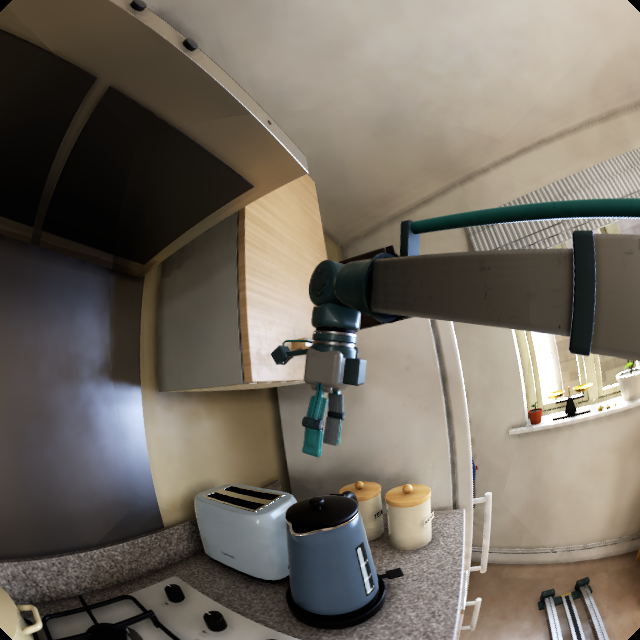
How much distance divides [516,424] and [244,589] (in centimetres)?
138.2

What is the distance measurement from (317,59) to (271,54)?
0.167 metres

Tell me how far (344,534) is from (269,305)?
42.1 cm

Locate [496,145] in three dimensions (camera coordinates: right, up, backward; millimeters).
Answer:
(979, 968, -1031)

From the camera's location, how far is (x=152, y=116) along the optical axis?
0.654 ft

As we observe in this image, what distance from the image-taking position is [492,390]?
1.187 m

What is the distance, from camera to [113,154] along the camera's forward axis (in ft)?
0.741

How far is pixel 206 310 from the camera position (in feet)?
1.638

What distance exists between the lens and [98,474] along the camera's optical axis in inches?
13.61

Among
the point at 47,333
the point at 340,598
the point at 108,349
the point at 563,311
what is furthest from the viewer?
the point at 108,349

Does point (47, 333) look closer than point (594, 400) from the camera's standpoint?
Yes

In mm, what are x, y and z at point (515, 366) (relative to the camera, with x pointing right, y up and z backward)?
(1006, -239, -1107)

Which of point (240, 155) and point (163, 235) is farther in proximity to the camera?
point (163, 235)

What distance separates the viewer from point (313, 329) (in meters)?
0.654

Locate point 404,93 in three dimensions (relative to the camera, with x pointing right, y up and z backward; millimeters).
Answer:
(353, 945, -795)

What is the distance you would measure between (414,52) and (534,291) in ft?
3.594

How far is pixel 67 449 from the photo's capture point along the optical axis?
306mm

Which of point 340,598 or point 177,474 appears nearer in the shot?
point 340,598

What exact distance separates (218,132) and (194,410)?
639mm

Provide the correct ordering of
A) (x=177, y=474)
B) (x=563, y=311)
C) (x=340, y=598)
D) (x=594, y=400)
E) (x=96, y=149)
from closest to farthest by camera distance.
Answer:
(x=563, y=311) < (x=96, y=149) < (x=340, y=598) < (x=177, y=474) < (x=594, y=400)

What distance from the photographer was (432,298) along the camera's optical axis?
0.222 metres

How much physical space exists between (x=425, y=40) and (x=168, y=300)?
4.035 ft

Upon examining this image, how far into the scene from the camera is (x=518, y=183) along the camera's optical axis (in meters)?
1.086
